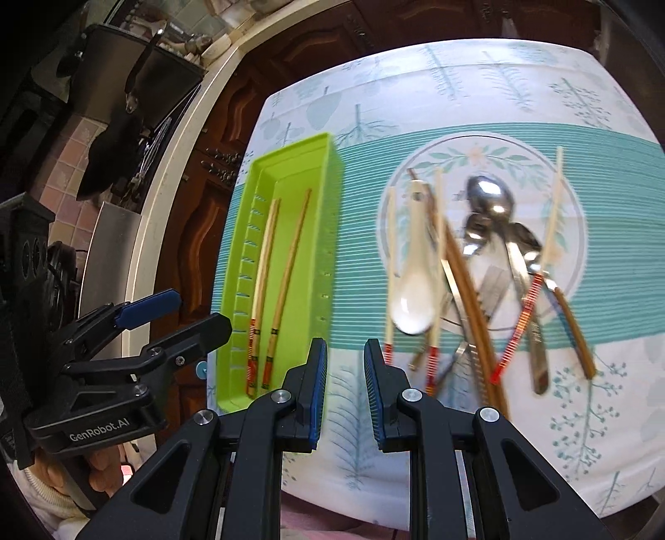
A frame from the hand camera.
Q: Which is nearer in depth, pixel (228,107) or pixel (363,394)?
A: pixel (363,394)
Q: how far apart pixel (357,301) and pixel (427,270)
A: ~0.069 m
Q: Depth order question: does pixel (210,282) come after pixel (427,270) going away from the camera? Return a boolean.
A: true
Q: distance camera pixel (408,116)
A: ~0.247 m
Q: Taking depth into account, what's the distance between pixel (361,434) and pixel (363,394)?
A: ~0.039 m
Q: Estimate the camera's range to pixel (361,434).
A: ~0.205 m
